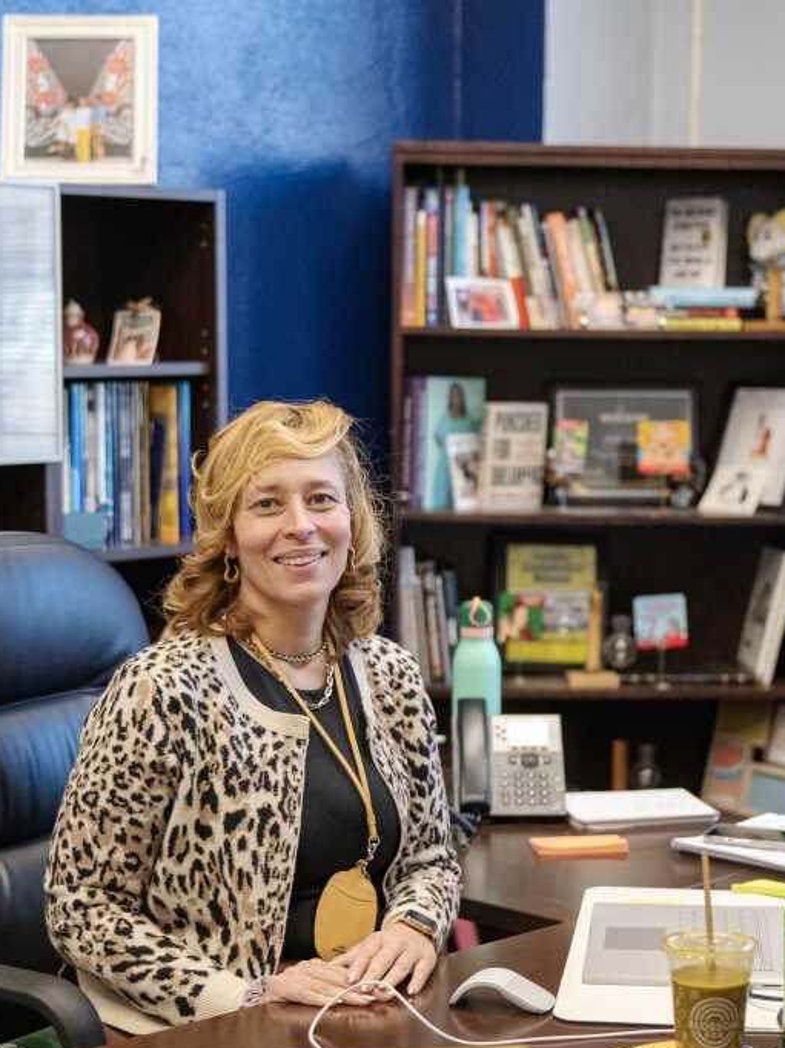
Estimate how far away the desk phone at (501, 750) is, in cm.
329.9
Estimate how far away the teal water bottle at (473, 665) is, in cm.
347.5
